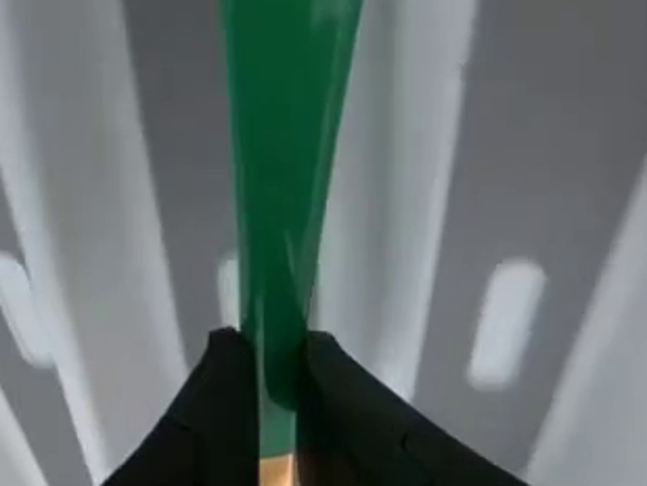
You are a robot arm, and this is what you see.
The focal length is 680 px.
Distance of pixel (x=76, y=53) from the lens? The depth is 11.0 centimeters.
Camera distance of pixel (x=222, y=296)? The camera is 14.7 centimeters from pixel (x=222, y=296).
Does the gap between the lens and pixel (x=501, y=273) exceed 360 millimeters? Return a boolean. false
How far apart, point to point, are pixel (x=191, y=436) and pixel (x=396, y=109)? About 7.4 centimeters, straight-line.
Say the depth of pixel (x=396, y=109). That's 12.3 centimeters.
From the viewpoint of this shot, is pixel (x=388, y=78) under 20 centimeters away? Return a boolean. true
